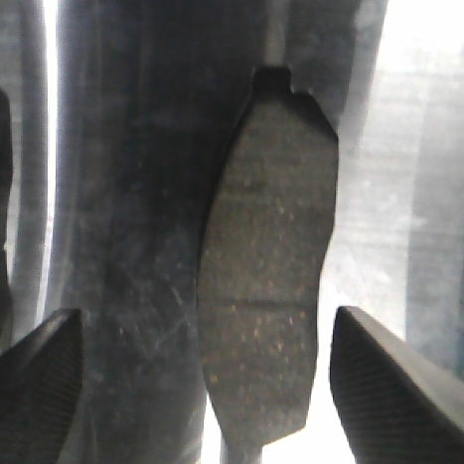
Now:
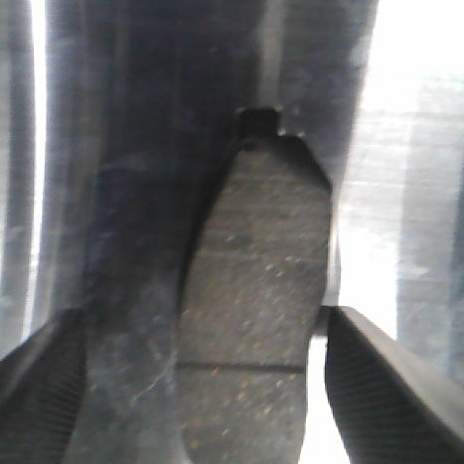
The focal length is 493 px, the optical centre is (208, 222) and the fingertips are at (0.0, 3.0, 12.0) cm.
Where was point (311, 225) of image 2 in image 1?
[320, 171]
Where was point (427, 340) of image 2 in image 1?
[427, 288]
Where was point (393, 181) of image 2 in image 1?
[400, 136]
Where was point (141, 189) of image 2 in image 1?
[166, 141]
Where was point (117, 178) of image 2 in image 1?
[145, 132]
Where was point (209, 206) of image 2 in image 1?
[227, 154]
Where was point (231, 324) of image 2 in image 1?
[248, 263]
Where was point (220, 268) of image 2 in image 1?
[237, 211]
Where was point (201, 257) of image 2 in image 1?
[220, 201]
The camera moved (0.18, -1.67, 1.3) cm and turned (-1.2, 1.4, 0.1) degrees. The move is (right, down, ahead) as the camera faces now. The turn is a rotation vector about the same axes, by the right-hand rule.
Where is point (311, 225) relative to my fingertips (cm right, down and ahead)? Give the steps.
In image 1: (320, 171)
Lens distortion: small
Corrected for the turn = (320, 171) rotated by (1.2, -1.4, -0.1) degrees = (308, 161)
Disparity in y = 161 − 225 = -64 px
Pixels from centre = 161 − 222 = -61 px
Depth = (focal length × move down − pixels from centre × move ahead) ÷ disparity = (493 × (-1.67) − (-61) × 1.3) ÷ (-64) = (-823.31 − (-79.3)) ÷ (-64) = -744.01 ÷ (-64) = 11.6 cm
Right of the camera = (x − centre x) × depth ÷ focal length = (311 − 208) × 11.6 ÷ 493 = 2.4 cm
Down from the camera = (y − centre y) × depth ÷ focal length = (225 − 222) × 11.6 ÷ 493 = 0.1 cm
Offset = (right, down, depth) − fingertips = (2.4, 0.1, 11.6) − (0.0, 3.0, 12.0) = (2.4, -2.9, -0.4) cm
Is that point where the fingertips would close? no
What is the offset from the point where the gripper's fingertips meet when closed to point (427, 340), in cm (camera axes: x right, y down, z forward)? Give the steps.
In image 1: (427, 288)
Lens distortion: small
Corrected for the turn = (427, 288) rotated by (1.2, -1.4, -0.1) degrees = (412, 277)
Disparity in y = 277 − 340 = -63 px
Pixels from centre = 277 − 222 = 55 px
Depth = (focal length × move down − pixels from centre × move ahead) ÷ disparity = (493 × (-1.67) − 55 × 1.3) ÷ (-63) = (-823.31 − 71.5) ÷ (-63) = -894.81 ÷ (-63) = 14.2 cm
Right of the camera = (x − centre x) × depth ÷ focal length = (427 − 208) × 14.2 ÷ 493 = 6.3 cm
Down from the camera = (y − centre y) × depth ÷ focal length = (340 − 222) × 14.2 ÷ 493 = 3.4 cm
Offset = (right, down, depth) − fingertips = (6.3, 3.4, 14.2) − (0.0, 3.0, 12.0) = (6.3, 0.4, 2.2) cm
Is that point where the fingertips would close? no
